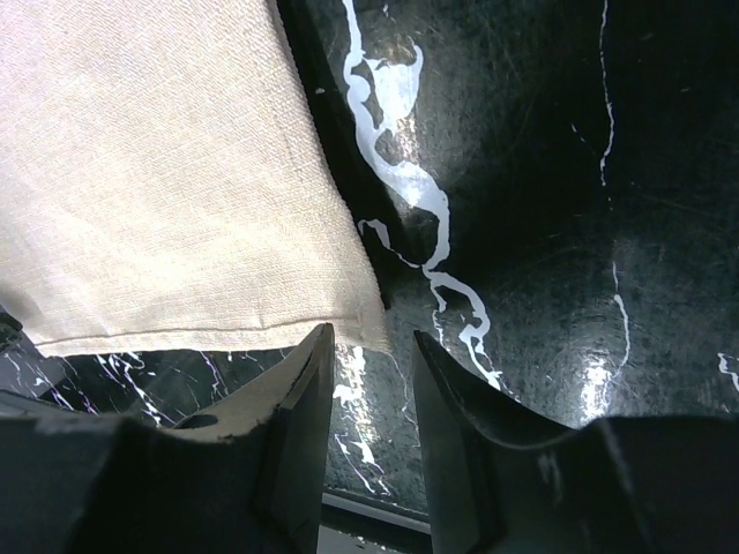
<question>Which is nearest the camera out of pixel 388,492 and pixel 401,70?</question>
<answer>pixel 401,70</answer>
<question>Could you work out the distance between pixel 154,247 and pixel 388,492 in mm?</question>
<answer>approximately 163 millimeters</answer>
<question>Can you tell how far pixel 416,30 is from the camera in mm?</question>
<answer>approximately 111 millimeters</answer>
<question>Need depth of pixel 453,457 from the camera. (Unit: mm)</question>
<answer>approximately 70 millimeters</answer>
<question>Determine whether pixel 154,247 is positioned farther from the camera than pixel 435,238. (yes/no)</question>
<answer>yes</answer>
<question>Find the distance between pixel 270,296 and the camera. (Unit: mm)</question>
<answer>approximately 176 millimeters</answer>
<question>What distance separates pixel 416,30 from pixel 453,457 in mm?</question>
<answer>approximately 98 millimeters</answer>
